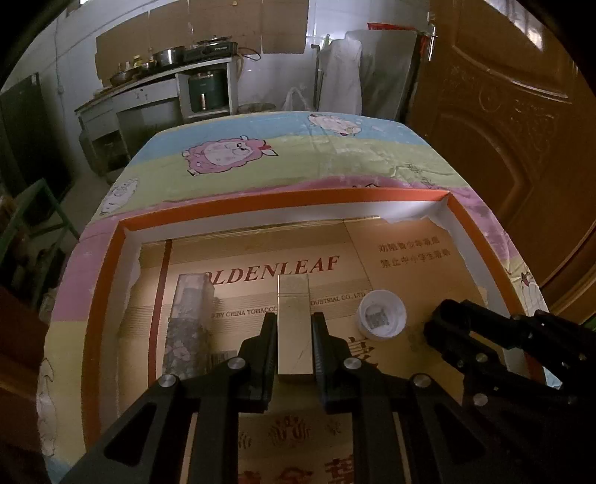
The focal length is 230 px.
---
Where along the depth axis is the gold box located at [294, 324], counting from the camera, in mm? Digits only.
114
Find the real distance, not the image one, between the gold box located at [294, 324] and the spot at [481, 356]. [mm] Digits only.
100
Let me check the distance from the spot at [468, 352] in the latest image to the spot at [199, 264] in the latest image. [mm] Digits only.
182
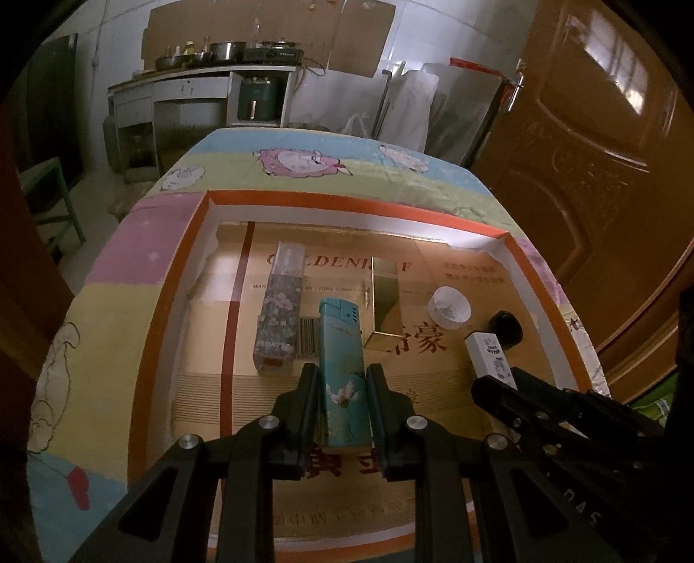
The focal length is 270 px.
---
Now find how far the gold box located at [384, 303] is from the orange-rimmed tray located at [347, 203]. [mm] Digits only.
100
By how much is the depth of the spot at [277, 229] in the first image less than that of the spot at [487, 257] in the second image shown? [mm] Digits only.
71
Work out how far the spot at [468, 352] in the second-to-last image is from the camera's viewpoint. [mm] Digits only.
87
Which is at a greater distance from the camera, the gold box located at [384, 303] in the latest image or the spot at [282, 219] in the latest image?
spot at [282, 219] in the latest image
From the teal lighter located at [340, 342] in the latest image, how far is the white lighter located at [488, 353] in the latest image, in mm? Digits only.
97
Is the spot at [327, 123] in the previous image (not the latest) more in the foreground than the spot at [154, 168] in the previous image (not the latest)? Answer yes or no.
no
